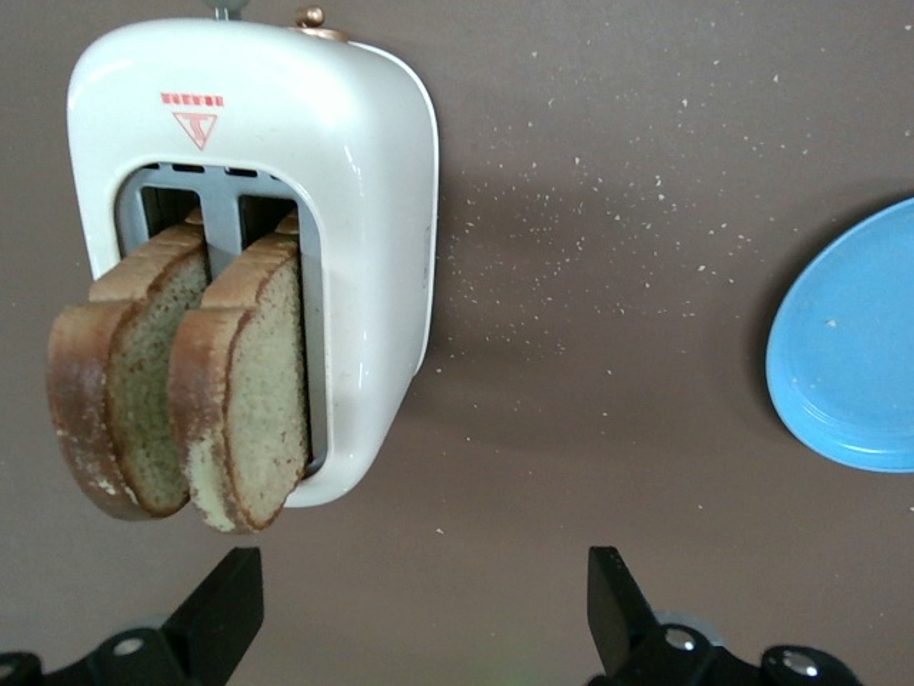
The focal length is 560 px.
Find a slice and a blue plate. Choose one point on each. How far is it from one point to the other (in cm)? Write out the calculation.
Slice: pixel (109, 346), depth ≈ 18.0 cm
Blue plate: pixel (843, 332), depth ≈ 37.0 cm
Offset in the image plane ≈ 37.3 cm
Depth offset = 37.0 - 18.0 = 19.0 cm
Straight-line distance = sqrt(offset in the image plane^2 + depth offset^2) = sqrt(37.3^2 + 19.0^2) = 41.9 cm
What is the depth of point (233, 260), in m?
0.233
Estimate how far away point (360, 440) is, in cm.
26.4
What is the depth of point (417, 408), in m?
0.439
